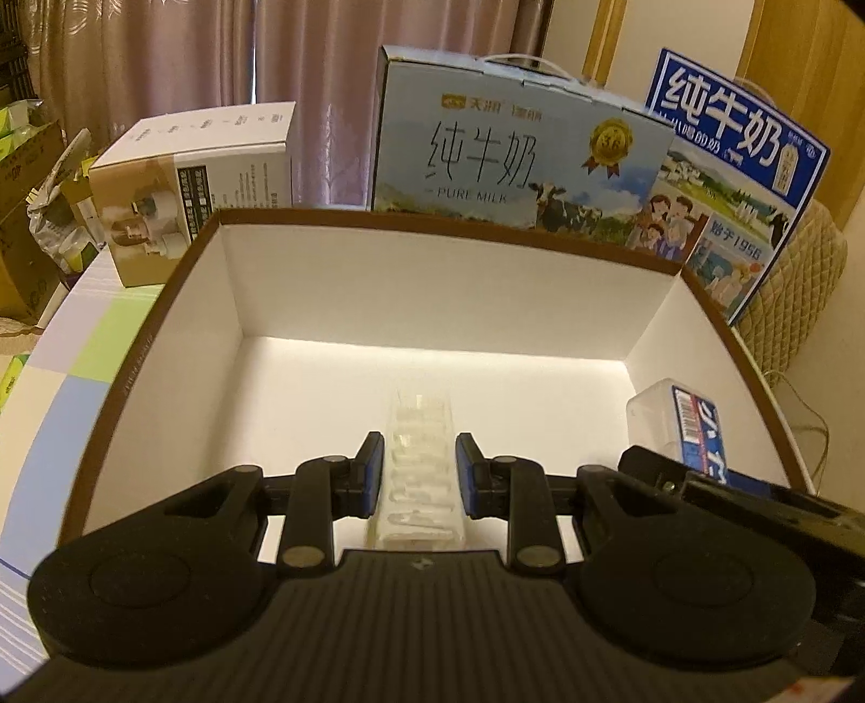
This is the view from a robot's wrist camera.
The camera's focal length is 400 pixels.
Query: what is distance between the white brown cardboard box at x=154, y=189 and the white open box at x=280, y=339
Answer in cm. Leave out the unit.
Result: 17.0
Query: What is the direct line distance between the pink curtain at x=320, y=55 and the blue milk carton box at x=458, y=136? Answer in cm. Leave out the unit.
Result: 100.7
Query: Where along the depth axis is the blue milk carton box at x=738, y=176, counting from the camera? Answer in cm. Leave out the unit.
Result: 31.7
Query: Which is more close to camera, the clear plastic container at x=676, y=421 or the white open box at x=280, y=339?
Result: clear plastic container
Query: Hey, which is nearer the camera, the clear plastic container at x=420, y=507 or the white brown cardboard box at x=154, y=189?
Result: clear plastic container
